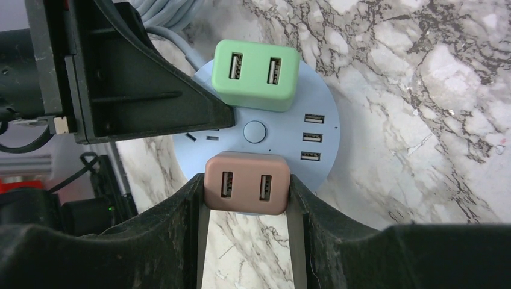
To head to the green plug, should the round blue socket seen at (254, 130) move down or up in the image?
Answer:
up
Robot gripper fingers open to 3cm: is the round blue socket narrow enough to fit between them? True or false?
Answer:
true
